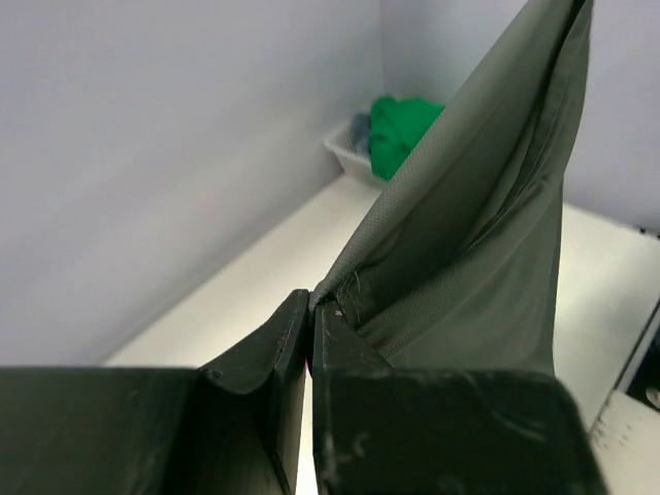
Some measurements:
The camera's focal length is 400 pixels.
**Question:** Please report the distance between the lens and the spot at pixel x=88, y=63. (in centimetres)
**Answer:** 57.2

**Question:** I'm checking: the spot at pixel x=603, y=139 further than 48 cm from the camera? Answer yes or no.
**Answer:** Yes

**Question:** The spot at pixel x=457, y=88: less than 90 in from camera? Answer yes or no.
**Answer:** Yes

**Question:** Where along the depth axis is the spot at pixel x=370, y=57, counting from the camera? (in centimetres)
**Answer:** 97.6

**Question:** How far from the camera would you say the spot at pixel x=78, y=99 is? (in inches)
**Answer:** 22.9

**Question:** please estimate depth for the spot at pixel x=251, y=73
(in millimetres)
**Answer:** 764

